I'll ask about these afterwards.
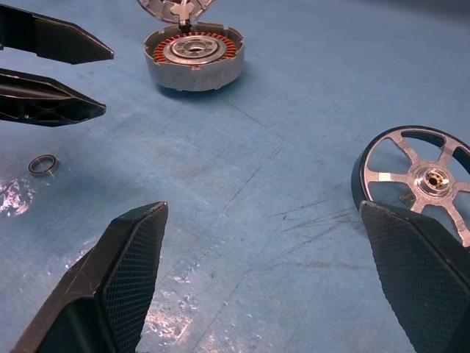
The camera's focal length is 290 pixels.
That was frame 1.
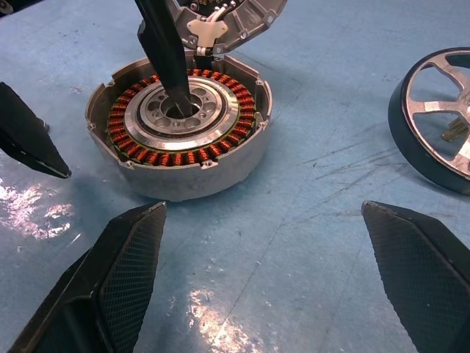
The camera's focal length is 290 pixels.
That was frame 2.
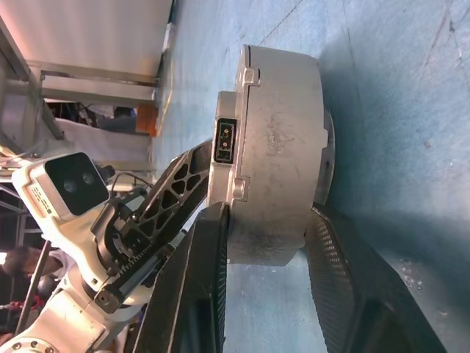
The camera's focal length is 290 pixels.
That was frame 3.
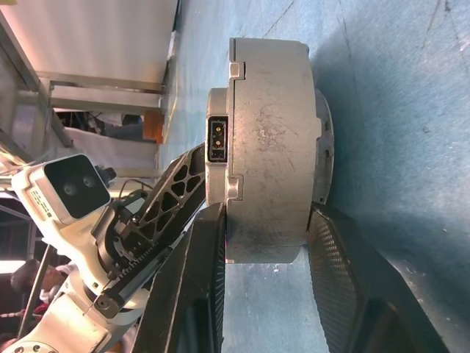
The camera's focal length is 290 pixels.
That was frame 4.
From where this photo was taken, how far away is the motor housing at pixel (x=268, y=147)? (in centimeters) The motor housing at pixel (x=268, y=147) sits about 8.7 cm away.
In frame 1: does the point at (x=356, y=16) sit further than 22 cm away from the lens yes
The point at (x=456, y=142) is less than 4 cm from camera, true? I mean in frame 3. no
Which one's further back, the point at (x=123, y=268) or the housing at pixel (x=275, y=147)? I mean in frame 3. The point at (x=123, y=268) is the more distant one.
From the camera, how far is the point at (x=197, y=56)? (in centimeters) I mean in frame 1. 26.8 cm.
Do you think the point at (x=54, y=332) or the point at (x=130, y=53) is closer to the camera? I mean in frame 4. That's the point at (x=54, y=332).
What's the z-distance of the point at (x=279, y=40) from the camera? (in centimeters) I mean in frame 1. 35.3 cm or so.
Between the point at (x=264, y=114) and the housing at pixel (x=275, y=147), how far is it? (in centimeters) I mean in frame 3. 1.1 cm or so.
